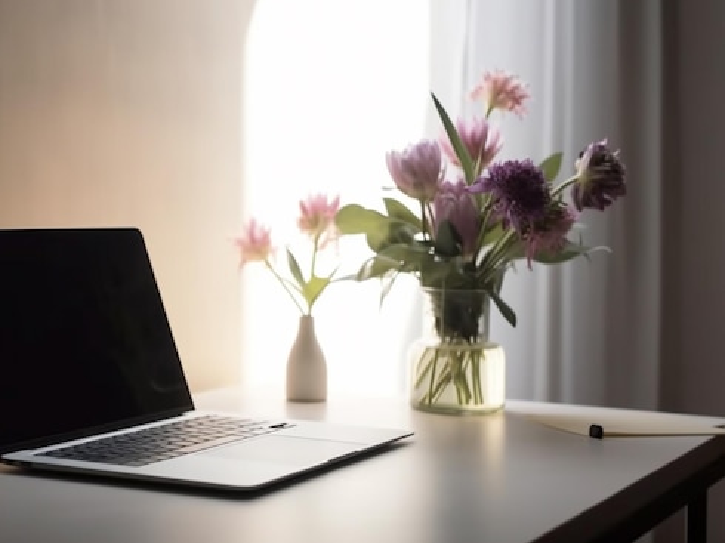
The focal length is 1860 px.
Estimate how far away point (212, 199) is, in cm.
218.4
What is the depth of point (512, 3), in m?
2.54
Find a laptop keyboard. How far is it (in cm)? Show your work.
Pixel: (166, 441)
Endpoints: (45, 453), (287, 423)
Apparent size = √((287 - 45)² + (453 - 423)²) = 244 px
Physical size ≈ 21.5 cm
Distance = focal length × physical size / apparent size = 1860 × 21.5 / 244 = 163.9 cm
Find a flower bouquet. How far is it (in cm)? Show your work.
Pixel: (475, 234)
Endpoints: (413, 403), (528, 95)
Apparent size = √((528 - 413)² + (403 - 95)²) = 329 px
Physical size ≈ 33.9 cm
Distance = focal length × physical size / apparent size = 1860 × 33.9 / 329 = 191.7 cm
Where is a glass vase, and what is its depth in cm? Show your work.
Pixel: (456, 355)
Endpoints: (452, 289), (459, 413)
Apparent size = √((459 - 452)² + (413 - 289)²) = 124 px
Physical size ≈ 12.8 cm
Distance = focal length × physical size / apparent size = 1860 × 12.8 / 124 = 192.0 cm
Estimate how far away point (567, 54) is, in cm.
259.0
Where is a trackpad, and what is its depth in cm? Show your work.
Pixel: (286, 450)
Endpoints: (204, 453), (361, 446)
Apparent size = √((361 - 204)² + (453 - 446)²) = 157 px
Physical size ≈ 13.6 cm
Distance = focal length × physical size / apparent size = 1860 × 13.6 / 157 = 161.1 cm
